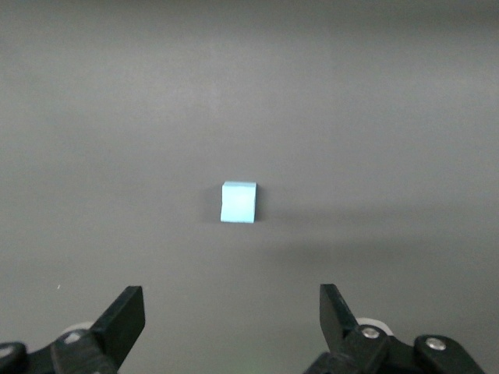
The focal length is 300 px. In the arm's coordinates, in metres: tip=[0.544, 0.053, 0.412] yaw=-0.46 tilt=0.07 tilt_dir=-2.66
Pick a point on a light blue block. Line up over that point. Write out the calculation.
Light blue block: at (238, 194)
Going straight down, the gripper lands at: (254, 196)
Offset right in the image ≈ -0.028 m
Offset up in the image ≈ 0.004 m
Image right, in the arm's axes = (cos(yaw), sin(yaw)) = (cos(-0.46), sin(-0.46)) = (0.896, -0.444)
Image up, in the arm's axes = (-sin(yaw), cos(yaw)) = (0.444, 0.896)
Move = offset right × image right + offset up × image up = -0.028 × (0.896, -0.444) + 0.004 × (0.444, 0.896) = (-0.023, 0.016) m
Target = tip + move = (0.544, 0.053) + (-0.023, 0.016) = (0.521, 0.069) m
Length of the move = √((-0.023)² + 0.016²) = 0.028 m
Lined up before the move (within 0.02 m)? 0.028 ≥ 0.02, so no
